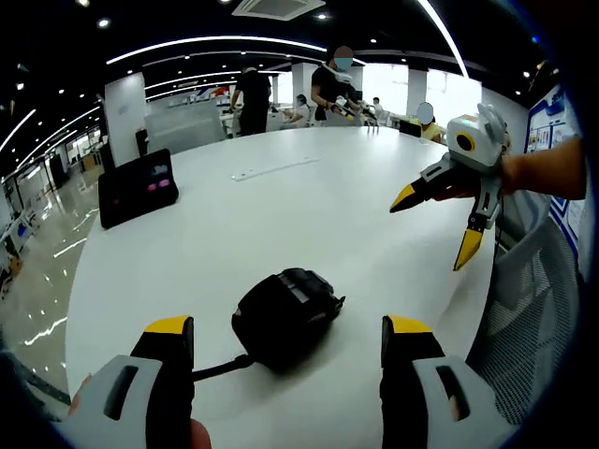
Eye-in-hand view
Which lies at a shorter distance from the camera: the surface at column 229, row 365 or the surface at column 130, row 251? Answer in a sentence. Of the surface at column 229, row 365 and the surface at column 130, row 251, the shallower in depth is the surface at column 229, row 365.
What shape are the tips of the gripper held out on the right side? Tapered and pointed
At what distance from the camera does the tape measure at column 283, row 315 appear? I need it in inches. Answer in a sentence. From the lens, the tape measure at column 283, row 315 is about 4.8 inches away.
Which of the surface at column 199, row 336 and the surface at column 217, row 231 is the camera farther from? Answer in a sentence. Out of the surface at column 199, row 336 and the surface at column 217, row 231, the one further from the camera is the surface at column 217, row 231.
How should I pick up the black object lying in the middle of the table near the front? Grip it gently around its sides and take care not to snag the strap-like piece trailing from it.
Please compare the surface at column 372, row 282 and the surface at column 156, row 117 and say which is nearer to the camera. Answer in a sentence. From the camera's viewpoint, the closer of the surface at column 372, row 282 and the surface at column 156, row 117 is the surface at column 372, row 282.
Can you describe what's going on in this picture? A wide-angle view shows a white table in a bright, open office, with a dark object near the front and a black device with a screen on the left. Gripper fingers with yellow parts frame the bottom, and a hand holds out a similar gripper from the right. Several people are standing or sitting in the background.
